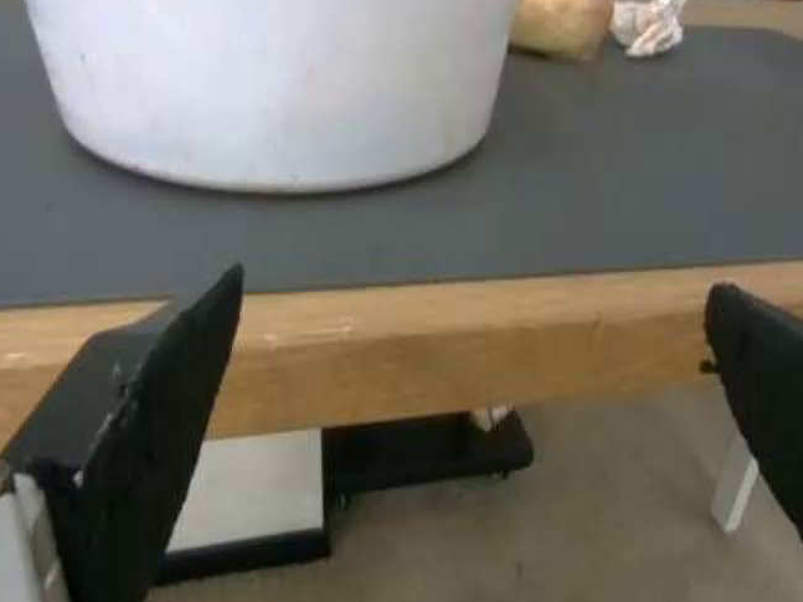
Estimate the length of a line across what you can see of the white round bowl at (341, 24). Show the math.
Actual span ≈ 17.3 cm
Edges: (31, 24), (510, 24)
Span in the image = 510 - 31 = 479 px
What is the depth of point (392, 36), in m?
0.192
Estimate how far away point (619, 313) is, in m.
0.181
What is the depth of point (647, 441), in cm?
140.9
